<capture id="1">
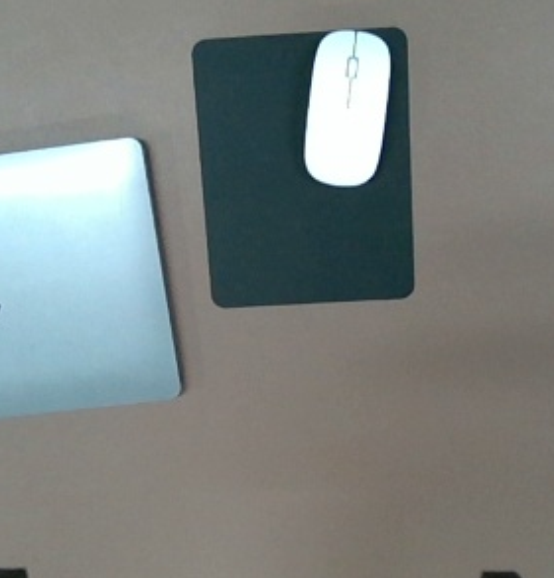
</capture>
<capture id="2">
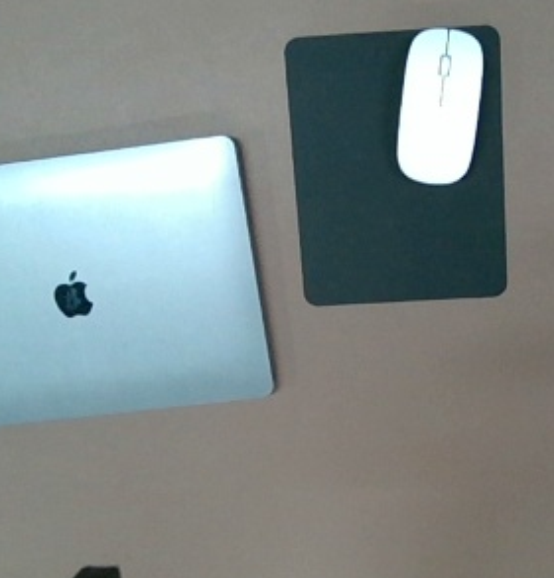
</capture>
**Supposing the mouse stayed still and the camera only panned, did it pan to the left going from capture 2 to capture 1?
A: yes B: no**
B

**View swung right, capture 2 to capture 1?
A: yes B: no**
A

